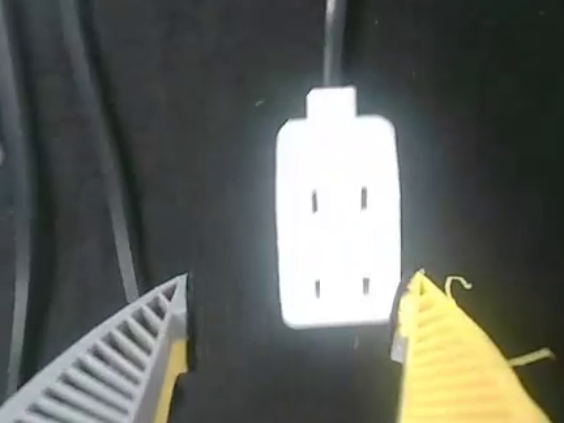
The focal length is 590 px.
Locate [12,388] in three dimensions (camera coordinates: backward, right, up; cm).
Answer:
(-16.8, -7.8, -5.1)

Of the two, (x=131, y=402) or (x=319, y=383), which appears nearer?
(x=131, y=402)

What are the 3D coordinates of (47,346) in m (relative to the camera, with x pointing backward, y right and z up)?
(-0.167, -0.067, -0.038)

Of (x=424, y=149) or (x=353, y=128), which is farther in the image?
(x=424, y=149)

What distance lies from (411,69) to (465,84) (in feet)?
0.048

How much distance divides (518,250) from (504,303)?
1.5 centimetres

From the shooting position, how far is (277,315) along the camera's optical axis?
16.8cm

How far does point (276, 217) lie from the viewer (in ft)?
0.532

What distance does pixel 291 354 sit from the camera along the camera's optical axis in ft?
0.557

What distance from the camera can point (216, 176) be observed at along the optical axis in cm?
16.2

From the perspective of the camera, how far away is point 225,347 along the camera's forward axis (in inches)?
6.65

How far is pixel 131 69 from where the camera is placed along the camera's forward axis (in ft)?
0.519

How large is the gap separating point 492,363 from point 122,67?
116 mm

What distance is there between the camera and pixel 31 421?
0.085 m

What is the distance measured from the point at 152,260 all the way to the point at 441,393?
0.304 feet

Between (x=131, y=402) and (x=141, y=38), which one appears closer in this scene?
(x=131, y=402)

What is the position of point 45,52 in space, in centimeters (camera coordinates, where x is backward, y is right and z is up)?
(-15.7, -6.4, 4.3)

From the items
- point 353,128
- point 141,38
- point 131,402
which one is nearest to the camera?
point 131,402

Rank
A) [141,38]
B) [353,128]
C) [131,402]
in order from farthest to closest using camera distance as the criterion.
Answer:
[141,38] > [353,128] > [131,402]

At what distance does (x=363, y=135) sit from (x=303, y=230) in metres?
0.026

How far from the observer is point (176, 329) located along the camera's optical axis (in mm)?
114

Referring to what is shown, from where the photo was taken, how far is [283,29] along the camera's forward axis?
0.158 metres
